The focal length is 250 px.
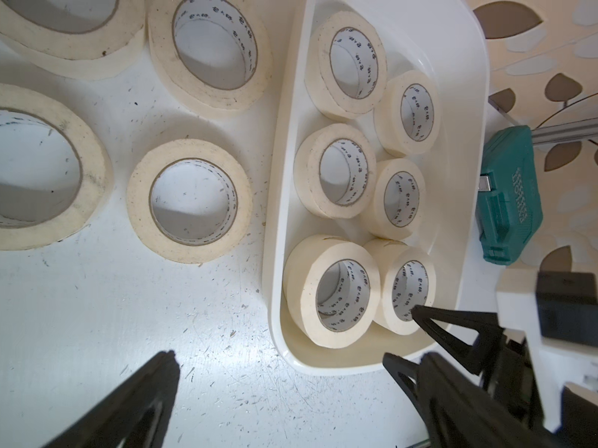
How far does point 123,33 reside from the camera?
0.205 m

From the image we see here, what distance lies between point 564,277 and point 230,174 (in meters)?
0.265

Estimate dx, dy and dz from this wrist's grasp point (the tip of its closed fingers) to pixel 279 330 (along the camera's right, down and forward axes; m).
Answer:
(-0.019, 0.044, 0.139)

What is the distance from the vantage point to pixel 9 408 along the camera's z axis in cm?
21.4

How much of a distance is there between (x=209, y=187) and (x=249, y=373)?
0.225 metres

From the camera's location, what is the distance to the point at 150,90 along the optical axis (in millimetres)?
247

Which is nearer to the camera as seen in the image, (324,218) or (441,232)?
(324,218)

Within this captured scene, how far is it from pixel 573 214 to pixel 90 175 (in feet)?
3.086

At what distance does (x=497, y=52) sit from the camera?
1.518ft

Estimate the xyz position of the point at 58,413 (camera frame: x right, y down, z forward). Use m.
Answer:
(-0.222, 0.164, 0.230)

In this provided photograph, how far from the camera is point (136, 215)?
22.0cm

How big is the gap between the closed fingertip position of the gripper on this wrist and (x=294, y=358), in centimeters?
16.8

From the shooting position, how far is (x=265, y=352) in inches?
12.99

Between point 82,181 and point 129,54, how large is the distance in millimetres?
114

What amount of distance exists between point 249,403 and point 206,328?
0.117 meters

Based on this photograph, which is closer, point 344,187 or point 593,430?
point 593,430

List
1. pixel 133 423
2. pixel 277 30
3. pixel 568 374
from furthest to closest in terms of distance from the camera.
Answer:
pixel 277 30, pixel 568 374, pixel 133 423

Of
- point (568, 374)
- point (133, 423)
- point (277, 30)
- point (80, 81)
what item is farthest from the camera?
point (277, 30)

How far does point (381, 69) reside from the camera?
33.9 cm

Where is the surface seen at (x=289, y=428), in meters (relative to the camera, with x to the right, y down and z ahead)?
(-0.014, 0.272, 0.357)

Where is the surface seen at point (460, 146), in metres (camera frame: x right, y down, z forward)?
(0.268, -0.120, 0.415)

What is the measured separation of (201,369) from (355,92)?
0.390 meters

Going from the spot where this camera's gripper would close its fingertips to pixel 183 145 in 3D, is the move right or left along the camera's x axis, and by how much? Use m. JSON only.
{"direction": "left", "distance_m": 0.108}

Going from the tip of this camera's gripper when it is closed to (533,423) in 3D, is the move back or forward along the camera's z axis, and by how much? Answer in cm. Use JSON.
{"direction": "forward", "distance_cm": 6.8}

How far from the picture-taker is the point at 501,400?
6.69 inches

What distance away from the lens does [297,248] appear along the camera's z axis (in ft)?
1.058

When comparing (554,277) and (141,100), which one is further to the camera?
(141,100)
